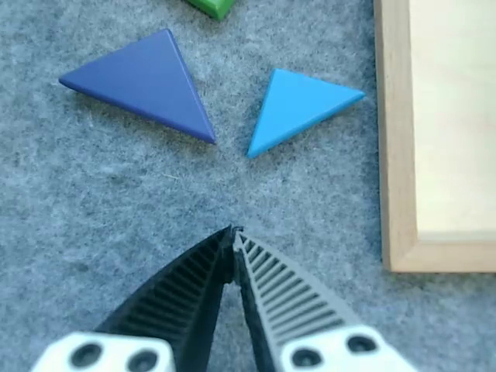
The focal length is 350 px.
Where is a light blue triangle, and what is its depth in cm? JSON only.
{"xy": [298, 105], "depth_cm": 12.6}
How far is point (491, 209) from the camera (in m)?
0.125
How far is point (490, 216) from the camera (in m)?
0.125
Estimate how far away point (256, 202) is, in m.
0.133
